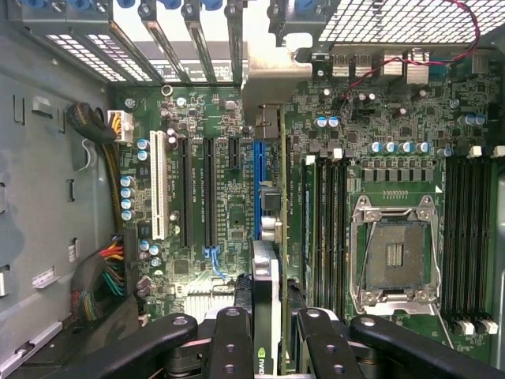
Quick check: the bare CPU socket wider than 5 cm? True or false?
true

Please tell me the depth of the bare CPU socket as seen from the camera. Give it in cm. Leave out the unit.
26.5

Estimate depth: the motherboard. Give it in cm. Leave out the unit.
25.1

